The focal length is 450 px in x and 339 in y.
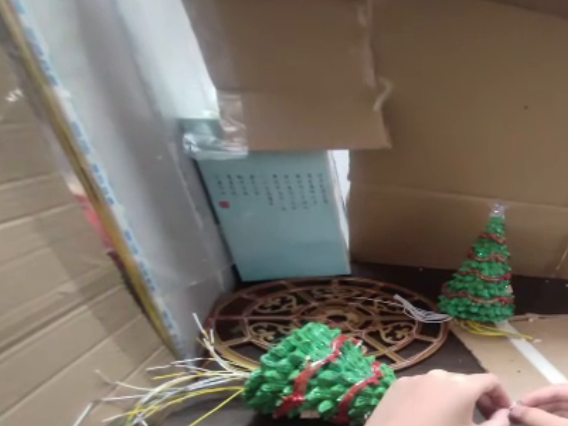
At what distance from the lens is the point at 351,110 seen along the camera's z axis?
57.1 cm

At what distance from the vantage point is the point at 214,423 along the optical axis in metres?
0.378

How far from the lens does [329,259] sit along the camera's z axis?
0.663 metres

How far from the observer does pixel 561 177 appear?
584 millimetres

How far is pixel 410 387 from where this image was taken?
0.971 ft

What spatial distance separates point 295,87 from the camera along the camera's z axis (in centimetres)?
58.0

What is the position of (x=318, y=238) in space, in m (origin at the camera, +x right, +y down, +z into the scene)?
(0.039, 0.041, 0.654)

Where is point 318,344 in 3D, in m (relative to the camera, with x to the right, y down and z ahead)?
(0.018, 0.132, 0.361)

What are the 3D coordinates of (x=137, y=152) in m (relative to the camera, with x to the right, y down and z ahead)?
(-0.106, -0.058, 0.489)

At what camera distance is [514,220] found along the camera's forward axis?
64.6 cm

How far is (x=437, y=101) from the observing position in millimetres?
590

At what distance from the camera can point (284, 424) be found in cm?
36.6
